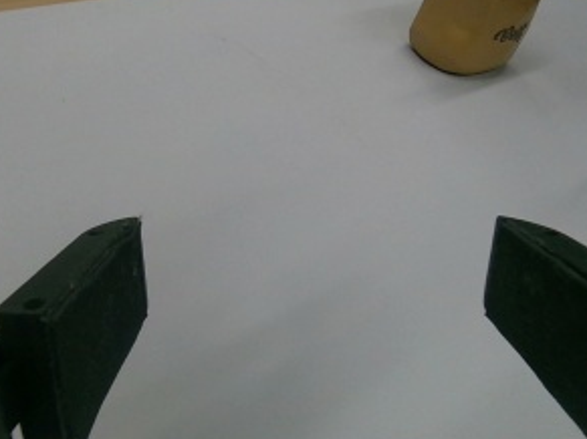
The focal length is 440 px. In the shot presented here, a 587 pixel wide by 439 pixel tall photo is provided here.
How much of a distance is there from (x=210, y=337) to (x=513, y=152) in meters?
0.22

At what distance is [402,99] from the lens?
299 mm

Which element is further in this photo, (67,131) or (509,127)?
(509,127)

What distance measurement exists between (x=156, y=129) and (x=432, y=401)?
7.59 inches

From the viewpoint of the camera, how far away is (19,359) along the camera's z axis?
0.06 m

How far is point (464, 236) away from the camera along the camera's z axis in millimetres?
221

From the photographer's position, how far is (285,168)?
9.32 inches

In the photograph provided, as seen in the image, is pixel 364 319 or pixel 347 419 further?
pixel 364 319

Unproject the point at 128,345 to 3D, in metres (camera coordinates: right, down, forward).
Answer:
(-0.035, 0.026, 0.090)

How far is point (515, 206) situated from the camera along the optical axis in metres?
0.24

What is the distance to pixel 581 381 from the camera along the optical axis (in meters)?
0.07

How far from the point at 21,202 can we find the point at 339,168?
16.0cm

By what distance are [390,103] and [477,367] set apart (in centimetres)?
18.1

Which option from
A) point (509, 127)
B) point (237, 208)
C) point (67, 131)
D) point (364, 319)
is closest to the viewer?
point (364, 319)

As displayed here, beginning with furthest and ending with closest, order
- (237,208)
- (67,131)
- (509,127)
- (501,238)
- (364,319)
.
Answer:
(509,127), (67,131), (237,208), (364,319), (501,238)

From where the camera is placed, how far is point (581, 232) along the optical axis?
23.4 centimetres

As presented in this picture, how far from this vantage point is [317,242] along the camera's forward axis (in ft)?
0.67

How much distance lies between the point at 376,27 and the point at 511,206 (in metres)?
0.21

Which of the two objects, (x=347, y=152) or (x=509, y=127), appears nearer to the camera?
(x=347, y=152)

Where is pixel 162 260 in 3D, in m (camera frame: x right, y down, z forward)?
(-0.057, 0.018, 0.187)

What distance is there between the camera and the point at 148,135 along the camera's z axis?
24.0 cm

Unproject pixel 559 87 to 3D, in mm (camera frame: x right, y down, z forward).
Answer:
(201, -100, 340)
